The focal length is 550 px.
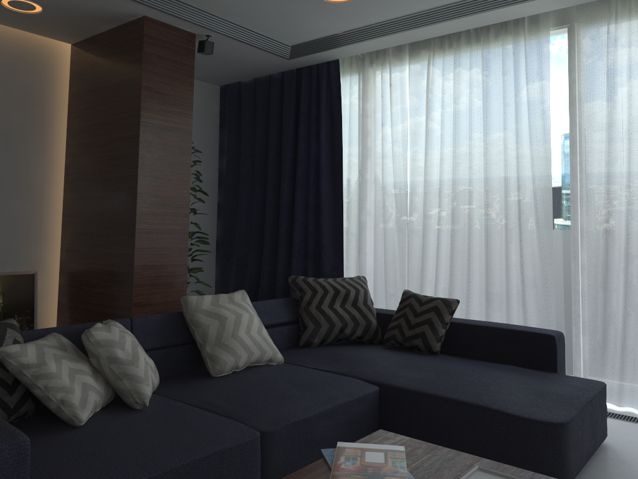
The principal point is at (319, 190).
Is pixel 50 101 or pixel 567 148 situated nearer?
pixel 567 148

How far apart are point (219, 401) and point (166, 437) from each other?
1.50 feet

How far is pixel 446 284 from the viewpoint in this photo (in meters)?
4.19

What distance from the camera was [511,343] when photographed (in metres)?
3.18

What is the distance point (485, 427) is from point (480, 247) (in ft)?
5.98

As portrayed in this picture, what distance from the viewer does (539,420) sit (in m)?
2.27

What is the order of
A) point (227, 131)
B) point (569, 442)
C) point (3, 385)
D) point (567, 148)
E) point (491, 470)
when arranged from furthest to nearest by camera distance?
point (227, 131) > point (567, 148) > point (569, 442) > point (3, 385) > point (491, 470)

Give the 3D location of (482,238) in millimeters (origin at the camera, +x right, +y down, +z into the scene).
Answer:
(1201, 354, 4041)

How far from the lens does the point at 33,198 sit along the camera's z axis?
4.40 meters

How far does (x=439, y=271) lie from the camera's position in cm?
420

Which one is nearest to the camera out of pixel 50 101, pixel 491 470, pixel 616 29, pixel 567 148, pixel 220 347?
pixel 491 470

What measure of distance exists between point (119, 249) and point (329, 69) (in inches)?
92.5

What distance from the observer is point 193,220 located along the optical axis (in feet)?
18.0

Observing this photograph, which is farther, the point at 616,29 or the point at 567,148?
the point at 567,148

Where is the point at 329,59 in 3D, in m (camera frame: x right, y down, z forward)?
(0.09, -1.15, 4.84)

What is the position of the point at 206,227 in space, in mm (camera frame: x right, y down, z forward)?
(-1145, 383, 5601)

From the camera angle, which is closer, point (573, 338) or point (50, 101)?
point (573, 338)

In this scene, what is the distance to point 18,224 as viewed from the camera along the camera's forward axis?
4299 mm

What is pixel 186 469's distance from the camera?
1.78 meters

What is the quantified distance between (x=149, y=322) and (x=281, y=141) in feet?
9.21

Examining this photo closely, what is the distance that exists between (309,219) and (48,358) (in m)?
3.03

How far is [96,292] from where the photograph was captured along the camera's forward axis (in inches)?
159

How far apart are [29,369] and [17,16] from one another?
2971 millimetres
